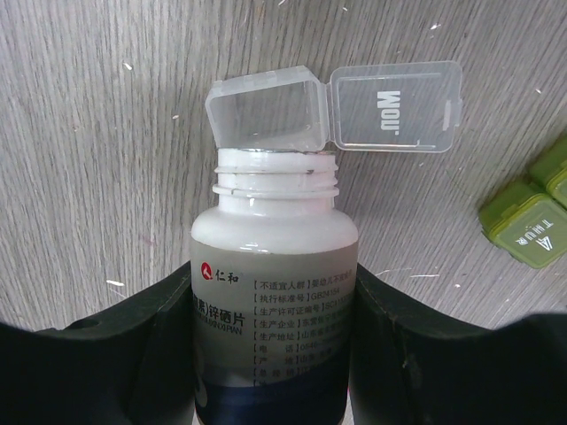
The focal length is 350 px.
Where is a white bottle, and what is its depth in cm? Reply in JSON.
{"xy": [275, 250], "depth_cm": 8.5}
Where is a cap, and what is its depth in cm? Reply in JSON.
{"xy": [383, 108], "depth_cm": 11.1}
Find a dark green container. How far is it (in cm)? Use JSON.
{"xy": [523, 220], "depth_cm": 14.9}
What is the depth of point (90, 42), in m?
0.119
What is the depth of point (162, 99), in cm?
13.2
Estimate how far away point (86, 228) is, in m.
0.161
